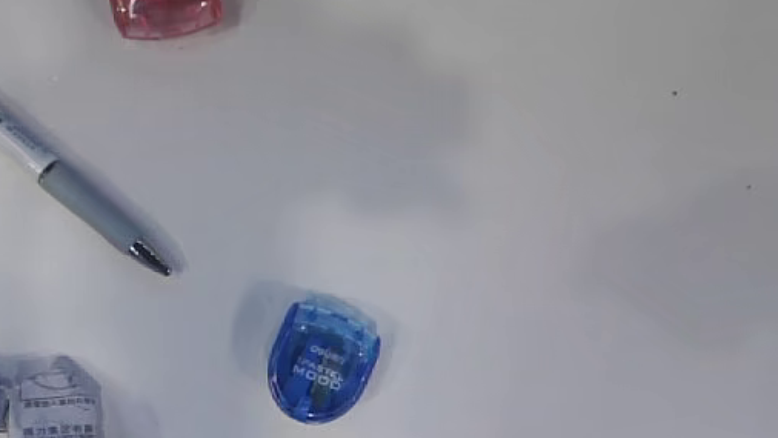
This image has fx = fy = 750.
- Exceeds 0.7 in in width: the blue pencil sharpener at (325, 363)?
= yes
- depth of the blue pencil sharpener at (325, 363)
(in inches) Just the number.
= 10
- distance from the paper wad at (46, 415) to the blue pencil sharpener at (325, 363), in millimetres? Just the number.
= 99
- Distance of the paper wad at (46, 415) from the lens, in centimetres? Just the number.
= 26
